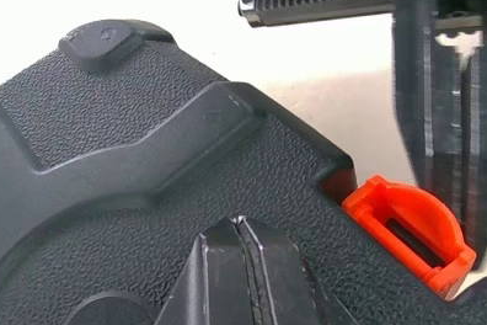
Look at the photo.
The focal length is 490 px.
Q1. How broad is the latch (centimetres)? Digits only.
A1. 1.6

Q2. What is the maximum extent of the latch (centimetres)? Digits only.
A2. 2.9

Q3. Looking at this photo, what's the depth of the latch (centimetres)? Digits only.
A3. 11.3

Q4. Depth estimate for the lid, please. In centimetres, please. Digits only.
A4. 13.3

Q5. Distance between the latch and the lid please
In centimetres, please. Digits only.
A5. 9.1

